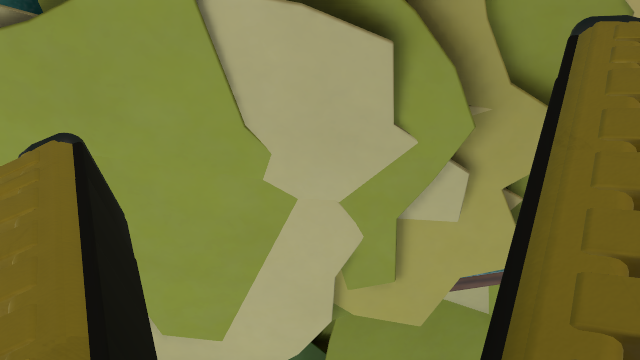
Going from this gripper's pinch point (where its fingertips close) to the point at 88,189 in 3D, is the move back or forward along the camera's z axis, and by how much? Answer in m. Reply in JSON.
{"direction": "back", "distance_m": 0.020}

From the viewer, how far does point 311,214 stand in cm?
74.9

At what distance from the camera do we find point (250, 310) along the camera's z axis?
84.7 cm

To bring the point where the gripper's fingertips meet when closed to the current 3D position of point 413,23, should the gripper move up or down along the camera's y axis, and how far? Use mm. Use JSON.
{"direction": "up", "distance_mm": 140}

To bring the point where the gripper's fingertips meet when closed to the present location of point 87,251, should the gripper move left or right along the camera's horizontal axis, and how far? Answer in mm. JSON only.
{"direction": "left", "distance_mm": 40}

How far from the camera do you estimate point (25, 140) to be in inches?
26.49

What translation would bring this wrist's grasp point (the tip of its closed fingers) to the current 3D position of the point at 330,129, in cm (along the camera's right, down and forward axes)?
(1.1, -4.4, 52.0)

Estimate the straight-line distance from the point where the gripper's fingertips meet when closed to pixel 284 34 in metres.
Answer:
0.46

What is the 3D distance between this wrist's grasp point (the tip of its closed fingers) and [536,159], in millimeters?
58

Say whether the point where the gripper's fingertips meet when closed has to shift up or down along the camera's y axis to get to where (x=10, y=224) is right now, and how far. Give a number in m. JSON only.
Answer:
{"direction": "down", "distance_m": 0.019}

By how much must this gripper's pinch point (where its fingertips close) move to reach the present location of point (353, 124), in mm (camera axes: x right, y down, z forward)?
(35, -49, 513)

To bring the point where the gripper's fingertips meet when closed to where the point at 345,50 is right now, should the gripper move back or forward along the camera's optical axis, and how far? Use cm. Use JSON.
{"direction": "forward", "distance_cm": 45.1}

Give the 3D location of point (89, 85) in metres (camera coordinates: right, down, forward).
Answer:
(-0.236, -0.097, 0.621)

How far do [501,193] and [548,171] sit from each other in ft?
2.15

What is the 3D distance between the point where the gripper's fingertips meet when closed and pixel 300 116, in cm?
51.3

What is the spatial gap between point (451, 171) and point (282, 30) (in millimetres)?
254

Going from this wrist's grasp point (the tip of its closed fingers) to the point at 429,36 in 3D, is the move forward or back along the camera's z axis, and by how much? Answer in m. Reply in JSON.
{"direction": "forward", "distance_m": 0.450}

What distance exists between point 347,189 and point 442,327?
0.94 m

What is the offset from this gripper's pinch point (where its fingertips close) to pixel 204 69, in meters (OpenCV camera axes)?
(-0.116, -0.100, 0.468)

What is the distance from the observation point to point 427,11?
59.9 centimetres
